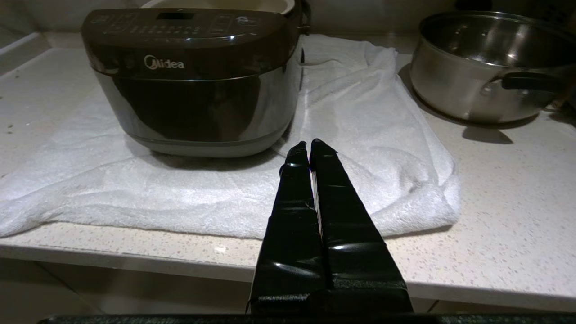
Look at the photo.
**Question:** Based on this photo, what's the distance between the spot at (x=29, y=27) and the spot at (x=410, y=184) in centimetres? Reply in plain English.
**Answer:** 100.9 centimeters or so.

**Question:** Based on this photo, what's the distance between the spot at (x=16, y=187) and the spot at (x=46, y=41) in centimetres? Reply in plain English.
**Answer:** 59.8 centimeters or so.

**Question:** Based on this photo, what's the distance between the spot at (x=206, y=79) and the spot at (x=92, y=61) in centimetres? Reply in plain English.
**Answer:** 13.4 centimeters or so.

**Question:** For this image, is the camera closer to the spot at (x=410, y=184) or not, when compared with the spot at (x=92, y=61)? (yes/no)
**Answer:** no

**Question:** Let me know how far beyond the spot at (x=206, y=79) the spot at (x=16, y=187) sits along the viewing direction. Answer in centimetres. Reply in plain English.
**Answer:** 11.1 centimeters more distance.

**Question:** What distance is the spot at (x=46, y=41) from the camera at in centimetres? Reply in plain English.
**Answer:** Close to 79.7 centimeters.

